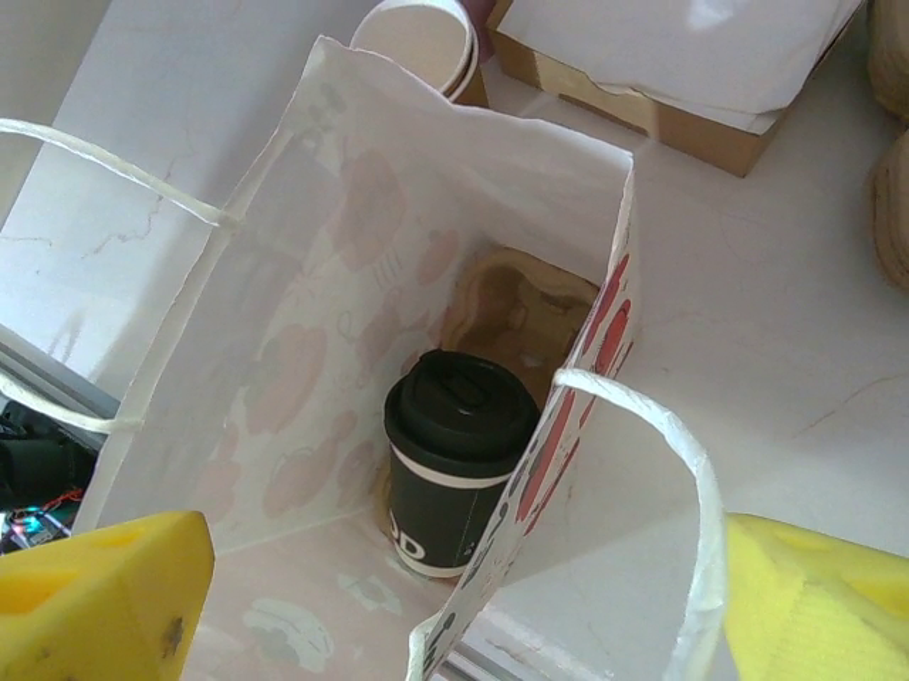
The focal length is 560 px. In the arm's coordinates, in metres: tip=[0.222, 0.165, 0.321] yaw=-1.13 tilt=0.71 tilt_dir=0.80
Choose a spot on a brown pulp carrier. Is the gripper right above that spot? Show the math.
Brown pulp carrier: pixel (519, 305)
Going straight down, the gripper lands at: (587, 470)
Error right in the picture ≈ -0.037 m
Error up in the picture ≈ 0.111 m
Picture right, in the arm's axes = (cos(yaw), sin(yaw)) = (cos(-1.13), sin(-1.13)) = (0.427, -0.904)
Picture up, in the arm's axes = (-sin(yaw), cos(yaw)) = (0.904, 0.427)
Move = error right · picture right + error up · picture up = -0.037 · (0.427, -0.904) + 0.111 · (0.904, 0.427) = (0.085, 0.081) m
Target = tip + move = (0.222, 0.165) + (0.085, 0.081) = (0.307, 0.246) m
Distance to move = √(0.085² + 0.081²) = 0.117 m
Lined up (within 0.02 m)? 0.117 ≥ 0.02, so no
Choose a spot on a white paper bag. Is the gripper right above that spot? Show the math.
White paper bag: pixel (355, 284)
Going straight down, the gripper lands at: (587, 470)
Error right in the picture ≈ -0.095 m
Error up in the picture ≈ 0.094 m
Picture right, in the arm's axes = (cos(yaw), sin(yaw)) = (cos(-1.13), sin(-1.13)) = (0.427, -0.904)
Picture up, in the arm's axes = (-sin(yaw), cos(yaw)) = (0.904, 0.427)
Move = error right · picture right + error up · picture up = -0.095 · (0.427, -0.904) + 0.094 · (0.904, 0.427) = (0.044, 0.126) m
Target = tip + move = (0.222, 0.165) + (0.044, 0.126) = (0.266, 0.291) m
Distance to move = √(0.044² + 0.126²) = 0.133 m
Lined up (within 0.02 m)? 0.133 ≥ 0.02, so no
